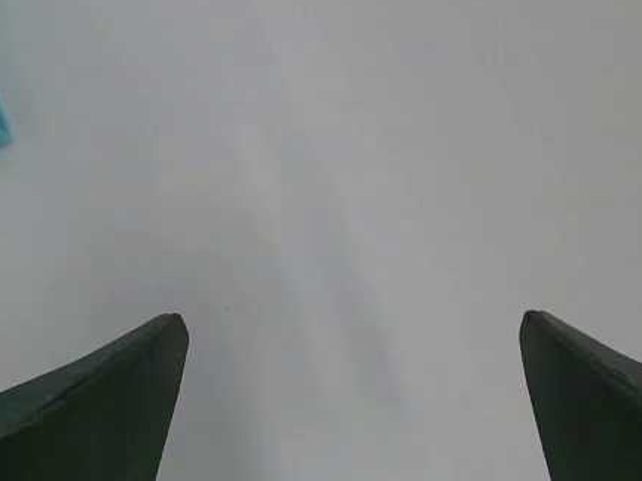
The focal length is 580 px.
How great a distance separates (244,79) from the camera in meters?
0.353

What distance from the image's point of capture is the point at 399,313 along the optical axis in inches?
12.49

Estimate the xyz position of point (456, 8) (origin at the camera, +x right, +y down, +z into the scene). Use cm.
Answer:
(8.6, -14.7, 36.5)

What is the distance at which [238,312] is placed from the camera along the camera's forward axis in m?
0.319

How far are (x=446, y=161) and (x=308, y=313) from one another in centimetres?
12.1

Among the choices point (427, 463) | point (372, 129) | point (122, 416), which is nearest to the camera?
point (122, 416)

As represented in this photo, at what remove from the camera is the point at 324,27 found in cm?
36.2

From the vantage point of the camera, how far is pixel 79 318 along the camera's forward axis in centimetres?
31.9

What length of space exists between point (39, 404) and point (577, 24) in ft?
1.240

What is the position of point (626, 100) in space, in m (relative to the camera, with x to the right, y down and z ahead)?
(0.189, -0.087, 0.349)

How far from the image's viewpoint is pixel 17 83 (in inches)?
13.93

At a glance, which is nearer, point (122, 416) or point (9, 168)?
point (122, 416)

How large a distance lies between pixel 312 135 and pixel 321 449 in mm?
176

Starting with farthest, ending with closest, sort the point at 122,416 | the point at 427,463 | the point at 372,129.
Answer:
the point at 372,129 → the point at 427,463 → the point at 122,416

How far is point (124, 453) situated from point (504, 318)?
0.247 meters

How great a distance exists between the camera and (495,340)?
0.313m

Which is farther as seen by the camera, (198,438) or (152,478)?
(198,438)

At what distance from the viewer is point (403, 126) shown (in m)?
0.345

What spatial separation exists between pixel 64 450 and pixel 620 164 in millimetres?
340

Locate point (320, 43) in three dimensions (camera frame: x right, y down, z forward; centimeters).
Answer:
(0.0, -12.0, 35.9)

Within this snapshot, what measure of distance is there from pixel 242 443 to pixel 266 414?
0.73 inches

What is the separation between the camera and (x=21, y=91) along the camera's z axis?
1.157 feet

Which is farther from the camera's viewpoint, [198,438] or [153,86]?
[153,86]
